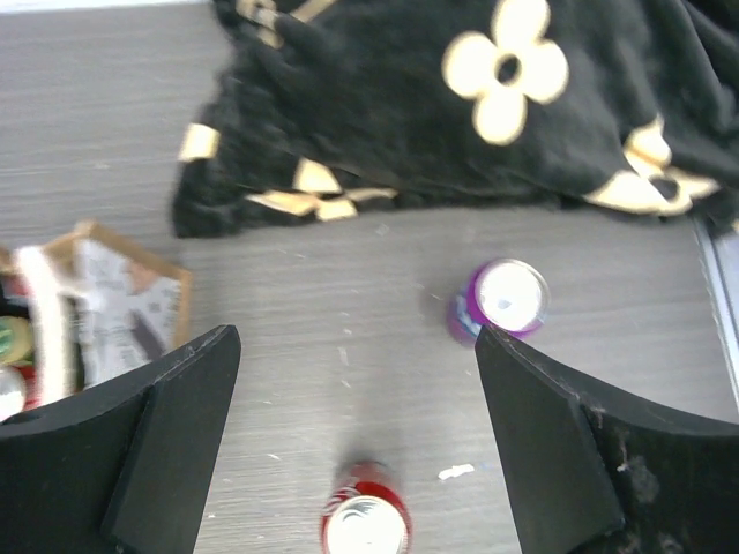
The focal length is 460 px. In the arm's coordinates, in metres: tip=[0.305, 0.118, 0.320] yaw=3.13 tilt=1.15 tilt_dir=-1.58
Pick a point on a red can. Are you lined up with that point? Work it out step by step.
Red can: at (365, 519)
Where the gripper would land if it went straight down: (368, 387)
Offset right in the picture ≈ -0.002 m
Offset up in the picture ≈ -0.095 m
Picture right, in the arm's axes = (cos(yaw), sin(yaw)) = (cos(3.13), sin(3.13)) = (-1.000, 0.012)
Picture up, in the arm's axes = (-sin(yaw), cos(yaw)) = (-0.012, -1.000)
Move = offset right × picture right + offset up × picture up = -0.002 × (-1.000, 0.012) + (-0.095) × (-0.012, -1.000) = (0.003, 0.095) m
Target = tip + move = (0.305, 0.118) + (0.003, 0.095) = (0.308, 0.213) m
Length of the move = √(0.003² + 0.095²) = 0.095 m
Lined up (within 0.02 m)? 0.095 ≥ 0.02, so no
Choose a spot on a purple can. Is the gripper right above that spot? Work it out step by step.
Purple can: at (504, 294)
Where the gripper would land if it went straight down: (368, 387)
Offset right in the picture ≈ 0.104 m
Offset up in the picture ≈ 0.061 m
Picture right, in the arm's axes = (cos(yaw), sin(yaw)) = (cos(3.13), sin(3.13)) = (-1.000, 0.012)
Picture up, in the arm's axes = (-sin(yaw), cos(yaw)) = (-0.012, -1.000)
Move = offset right × picture right + offset up × picture up = 0.104 × (-1.000, 0.012) + 0.061 × (-0.012, -1.000) = (-0.105, -0.060) m
Target = tip + move = (0.305, 0.118) + (-0.105, -0.060) = (0.200, 0.058) m
Length of the move = √((-0.105)² + (-0.060)²) = 0.121 m
Lined up (within 0.02 m)? 0.121 ≥ 0.02, so no
